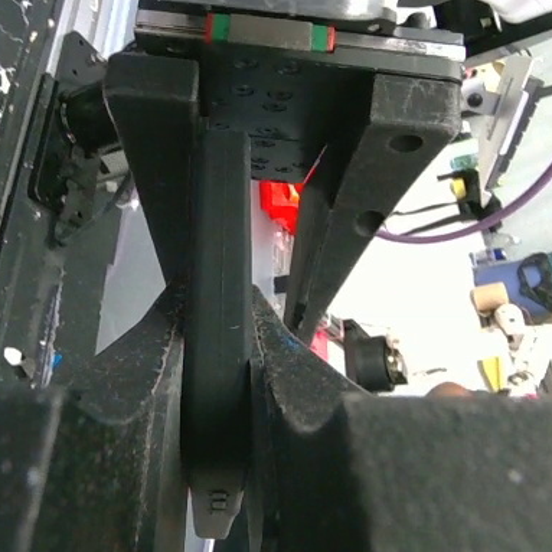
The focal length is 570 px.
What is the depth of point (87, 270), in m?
0.518
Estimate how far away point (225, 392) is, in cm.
9.6
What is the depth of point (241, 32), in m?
0.128
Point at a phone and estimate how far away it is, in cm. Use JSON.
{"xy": [216, 407], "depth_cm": 9.6}
